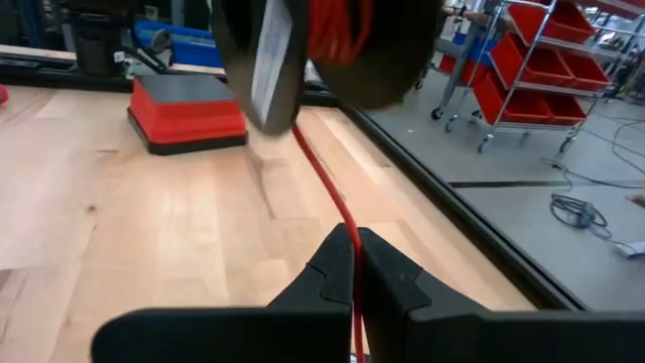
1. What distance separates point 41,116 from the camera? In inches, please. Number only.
14.0
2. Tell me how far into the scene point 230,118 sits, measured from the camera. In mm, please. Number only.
369
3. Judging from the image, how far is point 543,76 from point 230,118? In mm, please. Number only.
2900
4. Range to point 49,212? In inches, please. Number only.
9.5
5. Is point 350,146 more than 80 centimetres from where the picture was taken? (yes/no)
no
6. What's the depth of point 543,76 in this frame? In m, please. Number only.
2.506
